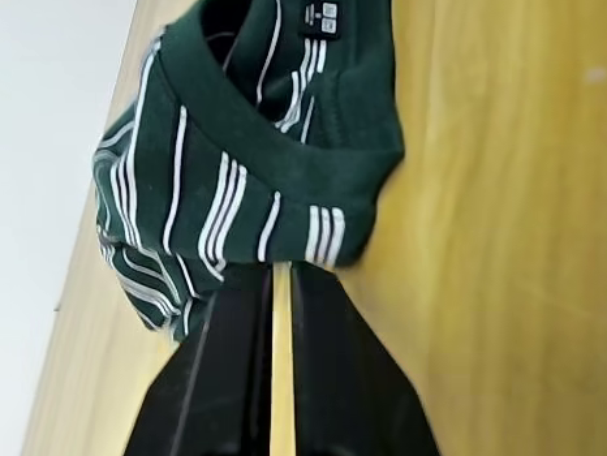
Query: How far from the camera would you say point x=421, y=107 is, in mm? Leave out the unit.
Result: 120
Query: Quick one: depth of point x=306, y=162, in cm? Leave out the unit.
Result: 12.7
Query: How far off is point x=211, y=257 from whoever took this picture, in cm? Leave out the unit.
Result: 12.4
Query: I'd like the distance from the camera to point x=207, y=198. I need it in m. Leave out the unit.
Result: 0.129
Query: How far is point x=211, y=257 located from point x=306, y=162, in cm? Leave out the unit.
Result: 4.3
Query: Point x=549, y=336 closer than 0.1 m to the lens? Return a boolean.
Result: True
